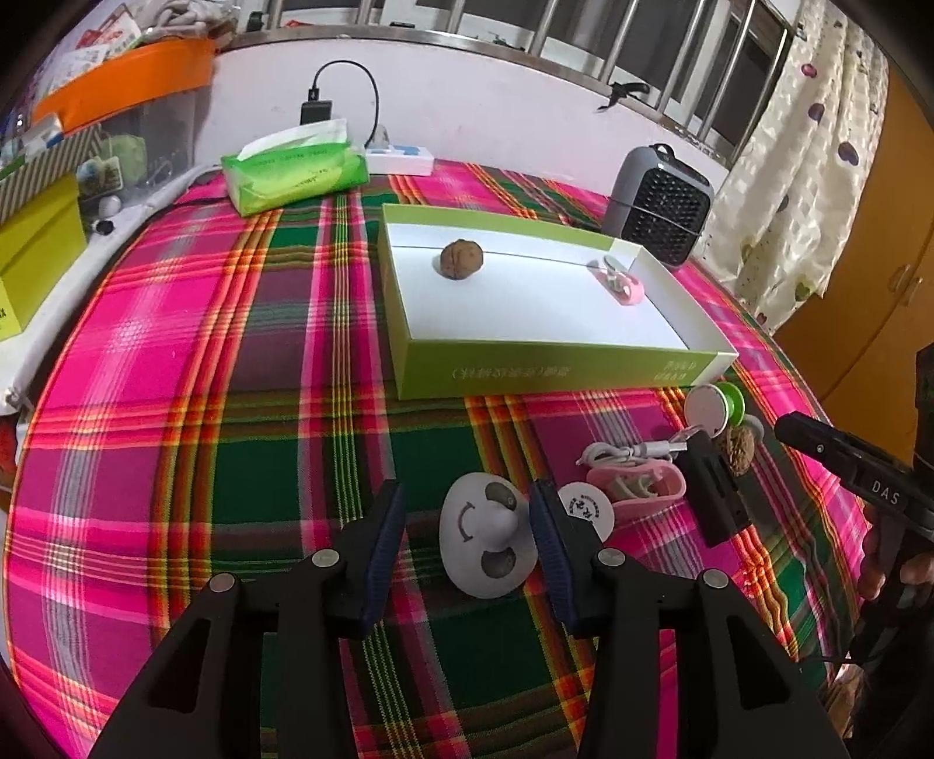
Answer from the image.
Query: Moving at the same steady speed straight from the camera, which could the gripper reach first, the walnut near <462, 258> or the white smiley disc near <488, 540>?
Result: the white smiley disc
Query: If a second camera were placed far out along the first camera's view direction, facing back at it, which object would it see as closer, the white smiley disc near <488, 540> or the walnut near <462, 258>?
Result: the walnut
